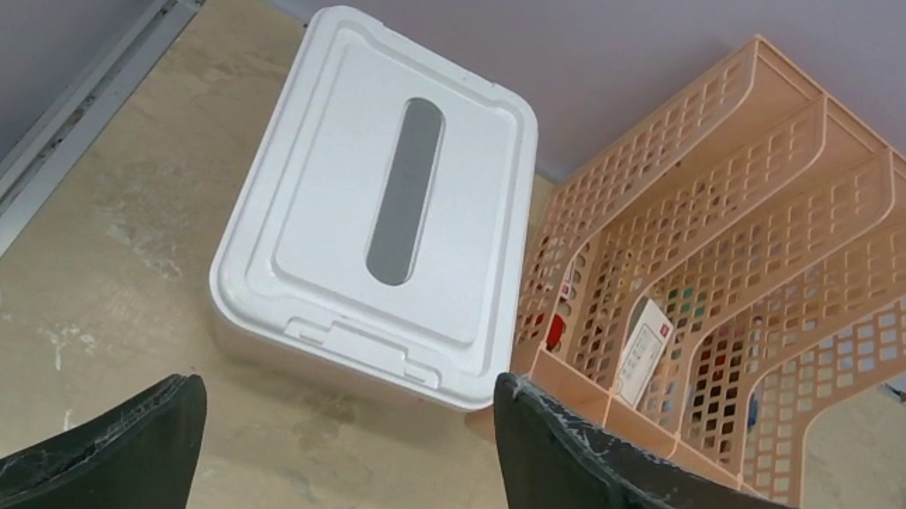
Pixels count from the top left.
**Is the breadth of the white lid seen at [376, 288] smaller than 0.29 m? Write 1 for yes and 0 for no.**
1

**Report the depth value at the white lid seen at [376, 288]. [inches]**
16 in

